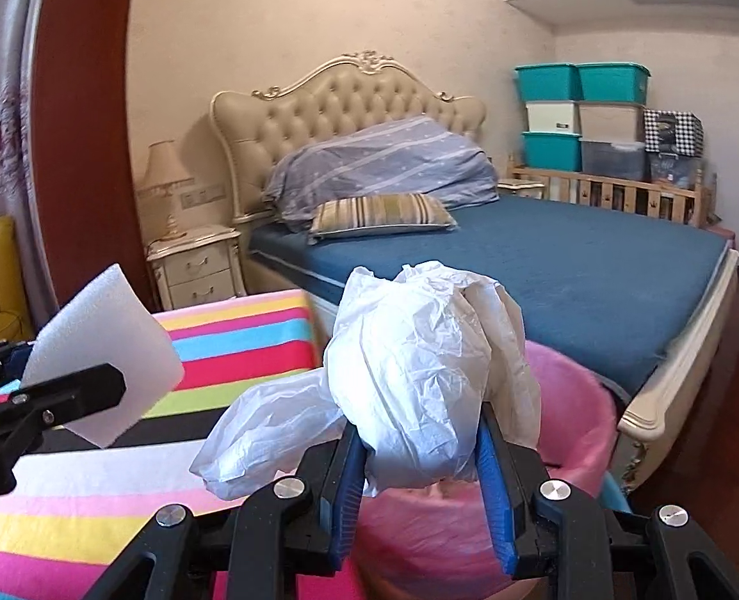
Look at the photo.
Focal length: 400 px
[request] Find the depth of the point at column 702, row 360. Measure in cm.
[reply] 76
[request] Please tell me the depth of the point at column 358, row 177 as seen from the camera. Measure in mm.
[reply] 1836
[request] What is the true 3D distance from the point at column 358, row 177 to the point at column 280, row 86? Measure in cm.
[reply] 85
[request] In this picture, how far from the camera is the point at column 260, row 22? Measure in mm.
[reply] 1855
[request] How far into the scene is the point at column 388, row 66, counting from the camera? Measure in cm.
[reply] 230
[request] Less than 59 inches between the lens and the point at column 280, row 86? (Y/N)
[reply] N
